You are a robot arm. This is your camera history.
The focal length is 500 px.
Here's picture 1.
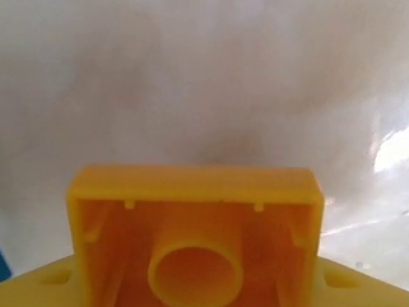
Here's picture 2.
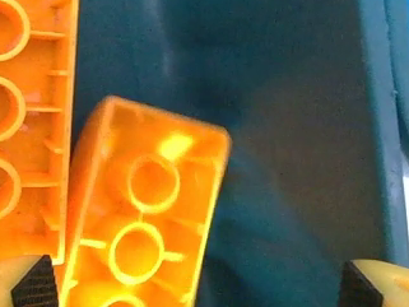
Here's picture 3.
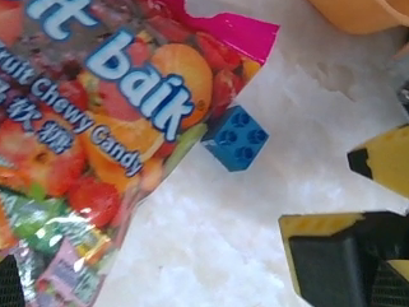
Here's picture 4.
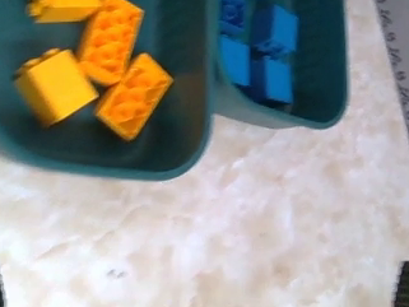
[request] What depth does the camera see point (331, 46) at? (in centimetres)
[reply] 48.6 cm
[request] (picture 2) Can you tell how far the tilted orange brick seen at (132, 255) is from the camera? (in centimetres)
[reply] 11.4 cm
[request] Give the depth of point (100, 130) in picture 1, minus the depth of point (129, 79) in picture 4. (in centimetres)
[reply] -26.3 cm
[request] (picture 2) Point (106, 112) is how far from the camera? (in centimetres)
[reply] 10.7 cm
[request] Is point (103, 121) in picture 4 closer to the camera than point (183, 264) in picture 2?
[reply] no
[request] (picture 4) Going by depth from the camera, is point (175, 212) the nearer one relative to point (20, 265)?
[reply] no
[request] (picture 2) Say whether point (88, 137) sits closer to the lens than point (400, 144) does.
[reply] no
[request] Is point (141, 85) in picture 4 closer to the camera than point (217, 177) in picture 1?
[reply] no
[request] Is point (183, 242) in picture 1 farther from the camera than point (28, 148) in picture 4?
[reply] no
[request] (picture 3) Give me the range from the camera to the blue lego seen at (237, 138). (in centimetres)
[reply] 32.8 cm
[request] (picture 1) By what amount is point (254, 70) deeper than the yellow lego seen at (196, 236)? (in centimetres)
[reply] 3.6 cm
